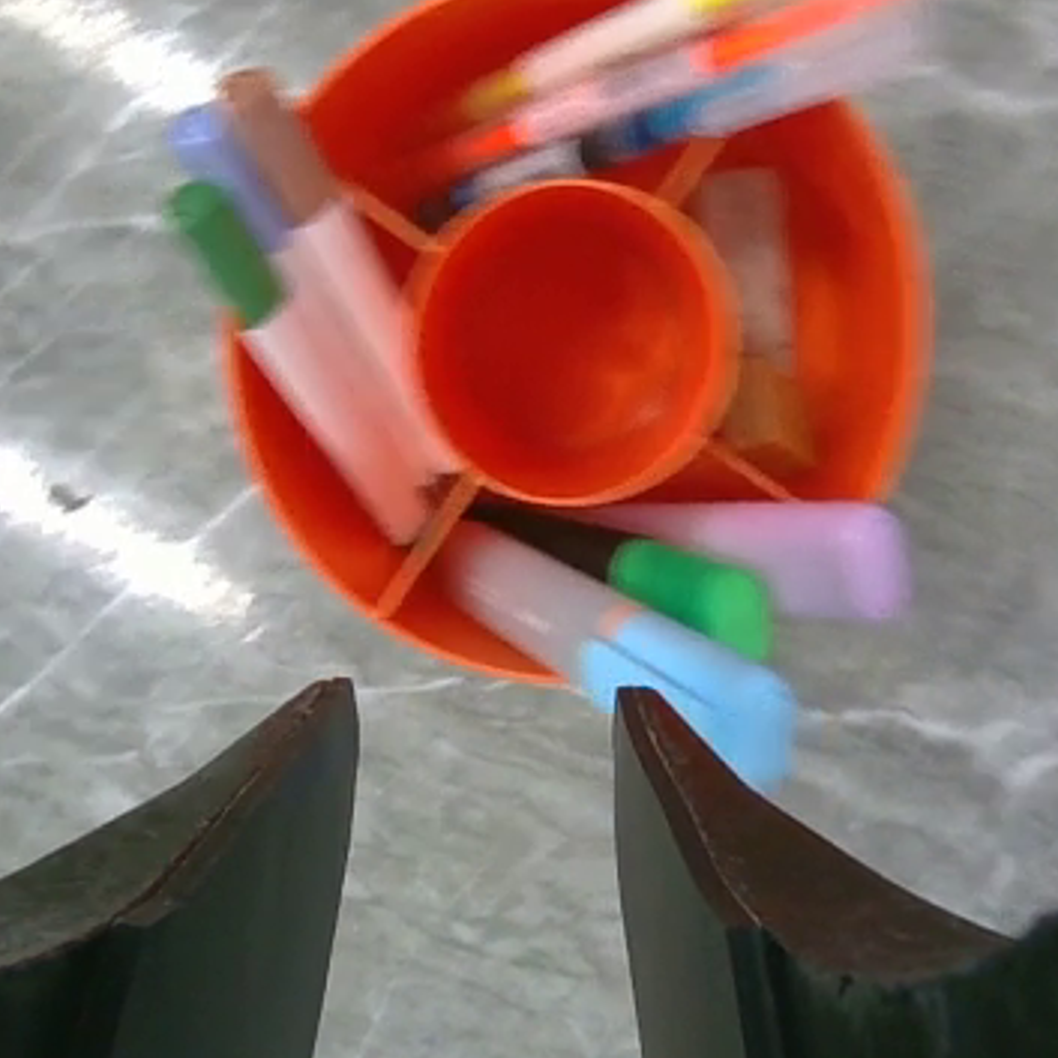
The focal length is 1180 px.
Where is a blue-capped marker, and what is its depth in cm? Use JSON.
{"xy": [534, 600], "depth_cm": 26.0}
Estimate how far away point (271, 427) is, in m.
0.26
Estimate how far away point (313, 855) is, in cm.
12.1
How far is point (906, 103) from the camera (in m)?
0.33
